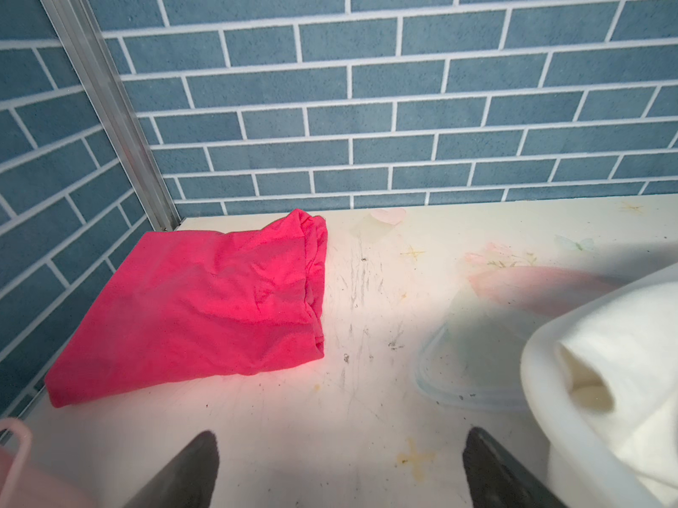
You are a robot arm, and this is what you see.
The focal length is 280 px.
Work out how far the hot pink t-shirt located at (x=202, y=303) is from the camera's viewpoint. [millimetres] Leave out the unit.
248
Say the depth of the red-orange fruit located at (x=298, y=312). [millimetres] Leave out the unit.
No red-orange fruit in this image.
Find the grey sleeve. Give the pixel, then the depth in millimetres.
Grey sleeve not found.
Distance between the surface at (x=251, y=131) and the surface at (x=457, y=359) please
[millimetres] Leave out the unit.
387
